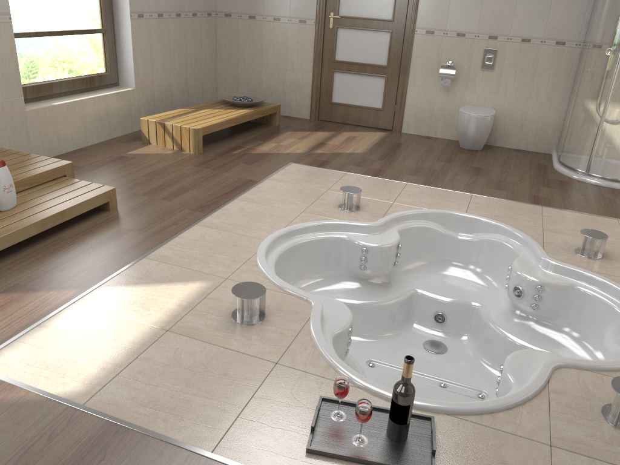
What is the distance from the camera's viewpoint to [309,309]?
2.46 meters

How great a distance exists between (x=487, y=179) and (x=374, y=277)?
63.9 inches

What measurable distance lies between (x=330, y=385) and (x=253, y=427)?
346mm

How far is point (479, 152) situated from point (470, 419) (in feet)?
12.6

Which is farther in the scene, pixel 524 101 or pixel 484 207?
pixel 524 101

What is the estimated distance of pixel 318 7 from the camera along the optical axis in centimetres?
565

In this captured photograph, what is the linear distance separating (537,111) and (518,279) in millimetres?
2843

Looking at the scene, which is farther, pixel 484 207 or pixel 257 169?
pixel 257 169

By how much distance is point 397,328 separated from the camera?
3.44 metres

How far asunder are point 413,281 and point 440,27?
2.98 m

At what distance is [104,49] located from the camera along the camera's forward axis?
4.86 m

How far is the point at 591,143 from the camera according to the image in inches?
177

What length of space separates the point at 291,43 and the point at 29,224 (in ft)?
12.9

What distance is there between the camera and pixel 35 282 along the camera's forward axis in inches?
99.6

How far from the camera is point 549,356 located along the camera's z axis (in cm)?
232

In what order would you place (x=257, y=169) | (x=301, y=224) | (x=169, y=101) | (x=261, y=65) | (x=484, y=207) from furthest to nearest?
(x=261, y=65) > (x=169, y=101) > (x=257, y=169) > (x=484, y=207) > (x=301, y=224)

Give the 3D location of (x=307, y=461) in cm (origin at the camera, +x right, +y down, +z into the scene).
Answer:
(-1, 71, 166)

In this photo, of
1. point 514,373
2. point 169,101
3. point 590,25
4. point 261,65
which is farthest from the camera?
point 261,65

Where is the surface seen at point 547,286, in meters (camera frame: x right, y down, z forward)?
(1.31, 0.30, 2.96)

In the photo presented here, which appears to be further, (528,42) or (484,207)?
(528,42)

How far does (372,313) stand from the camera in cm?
333

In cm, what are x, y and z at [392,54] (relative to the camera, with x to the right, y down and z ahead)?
(86, -185, 558)

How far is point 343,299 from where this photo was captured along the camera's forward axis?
3327mm
